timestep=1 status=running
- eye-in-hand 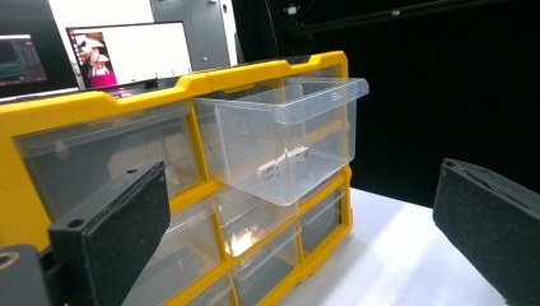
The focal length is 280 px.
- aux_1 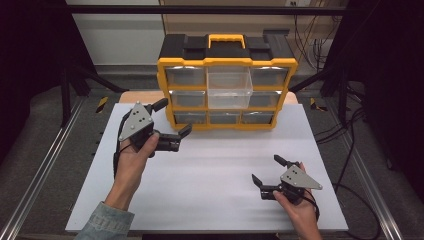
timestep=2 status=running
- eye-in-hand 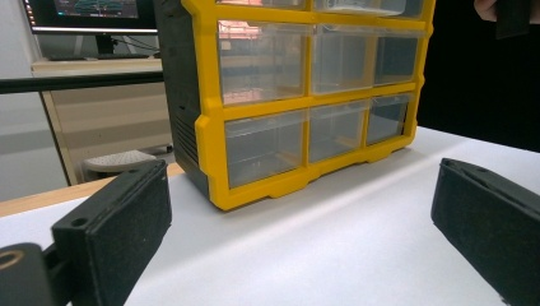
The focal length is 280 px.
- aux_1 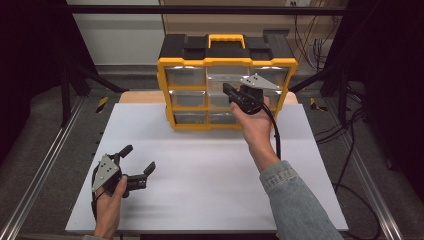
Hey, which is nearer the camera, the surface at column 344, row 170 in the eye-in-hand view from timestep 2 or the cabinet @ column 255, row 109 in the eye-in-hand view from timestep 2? The cabinet @ column 255, row 109 in the eye-in-hand view from timestep 2, I think.
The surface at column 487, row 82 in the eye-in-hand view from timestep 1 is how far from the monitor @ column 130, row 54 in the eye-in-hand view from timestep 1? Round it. Estimated: 167 cm.
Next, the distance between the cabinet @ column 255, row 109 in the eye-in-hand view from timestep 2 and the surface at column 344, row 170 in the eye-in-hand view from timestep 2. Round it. Looks like 20 cm.
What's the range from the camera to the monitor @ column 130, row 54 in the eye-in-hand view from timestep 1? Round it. Approximately 152 cm.
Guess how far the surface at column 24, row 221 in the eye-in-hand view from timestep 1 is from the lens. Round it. 17 cm or so.
